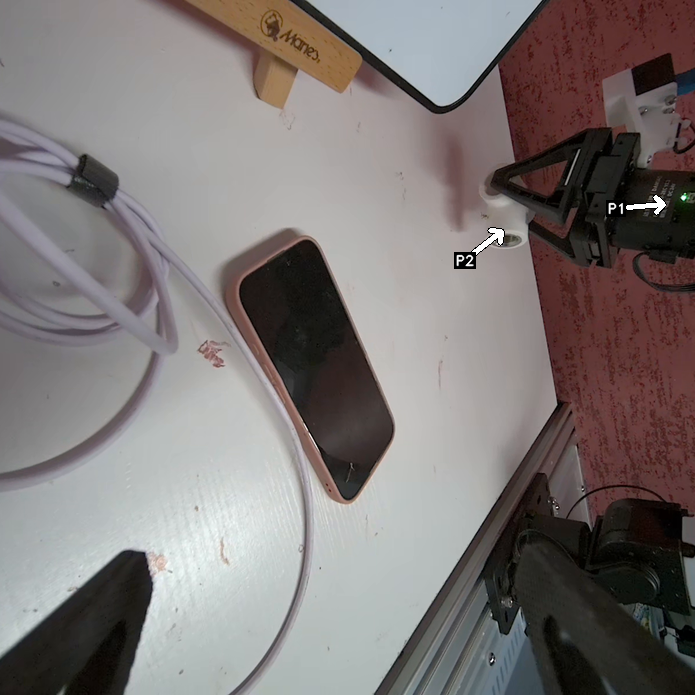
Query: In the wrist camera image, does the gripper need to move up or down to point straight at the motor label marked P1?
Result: In the picture, up.
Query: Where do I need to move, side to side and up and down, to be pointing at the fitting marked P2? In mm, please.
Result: 167 millimeters right and 7 millimeters up in the end effector's frame.
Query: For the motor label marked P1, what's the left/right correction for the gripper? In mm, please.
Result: Something like 242 millimeters right.
